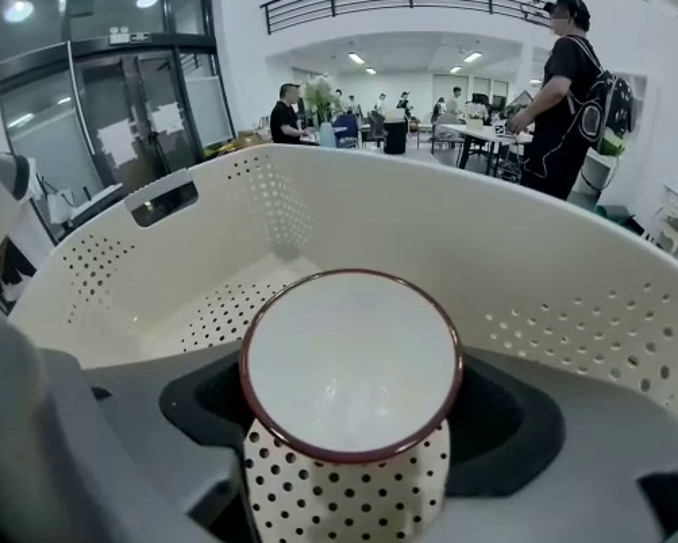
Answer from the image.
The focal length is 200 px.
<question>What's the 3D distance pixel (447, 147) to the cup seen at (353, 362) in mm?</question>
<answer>4355</answer>
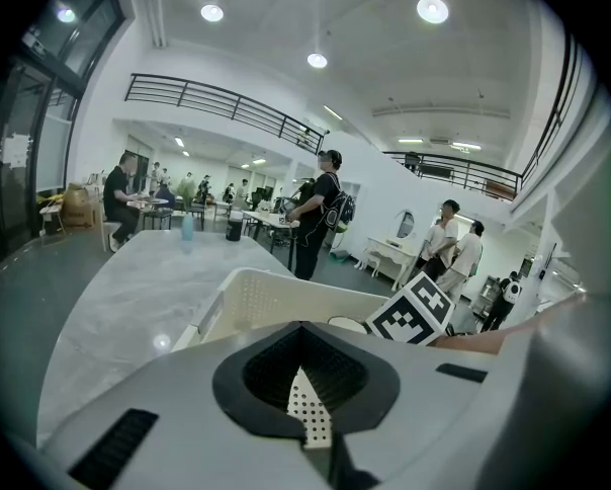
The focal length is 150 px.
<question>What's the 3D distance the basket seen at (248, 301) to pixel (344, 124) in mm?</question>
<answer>6287</answer>
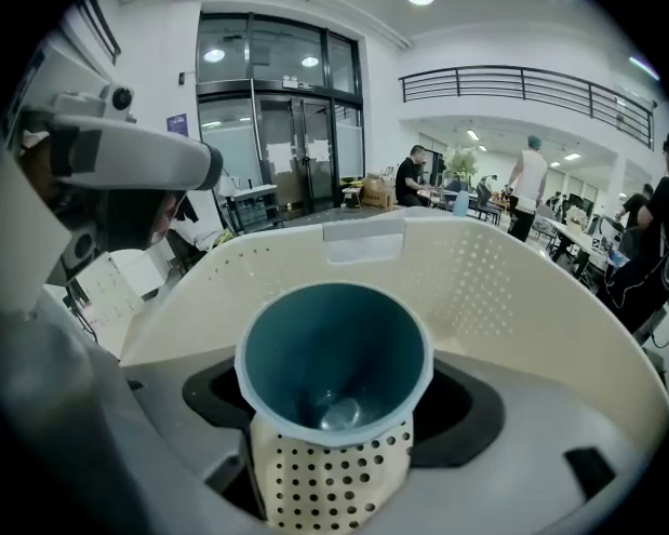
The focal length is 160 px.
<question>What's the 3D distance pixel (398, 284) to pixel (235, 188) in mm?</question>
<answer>2615</answer>
